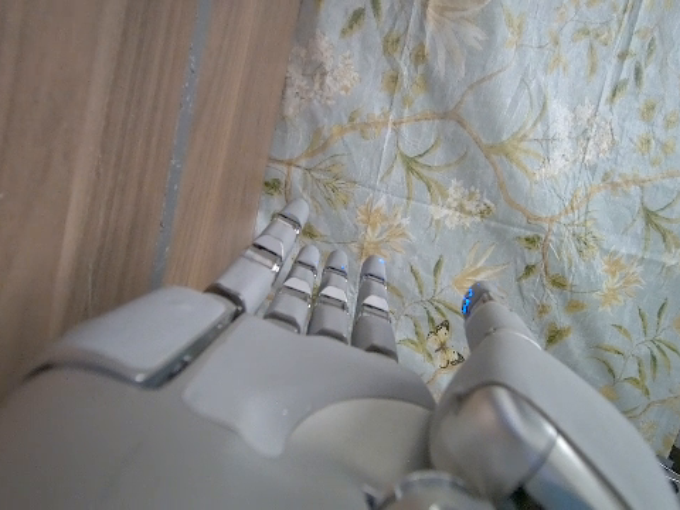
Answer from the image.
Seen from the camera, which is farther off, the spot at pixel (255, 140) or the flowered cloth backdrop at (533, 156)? flowered cloth backdrop at (533, 156)
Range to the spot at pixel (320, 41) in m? 0.479
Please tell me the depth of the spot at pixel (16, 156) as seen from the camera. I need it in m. 0.128
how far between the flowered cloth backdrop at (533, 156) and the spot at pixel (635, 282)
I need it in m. 0.293
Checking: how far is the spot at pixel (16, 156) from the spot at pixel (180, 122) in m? 0.121
